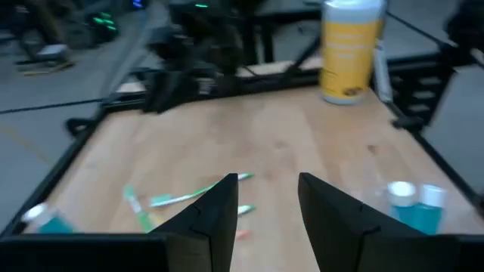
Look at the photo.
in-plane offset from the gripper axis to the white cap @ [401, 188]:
191 mm right and 111 mm down
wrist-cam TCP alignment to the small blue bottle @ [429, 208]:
201 mm right and 115 mm down
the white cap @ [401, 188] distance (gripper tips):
283 mm
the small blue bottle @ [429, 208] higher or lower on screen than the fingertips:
lower
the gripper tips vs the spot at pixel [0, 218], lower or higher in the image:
higher
